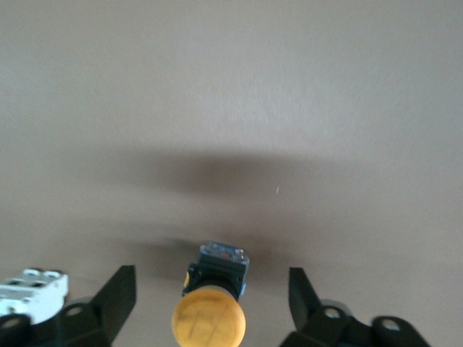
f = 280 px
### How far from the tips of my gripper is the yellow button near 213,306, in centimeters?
2.2

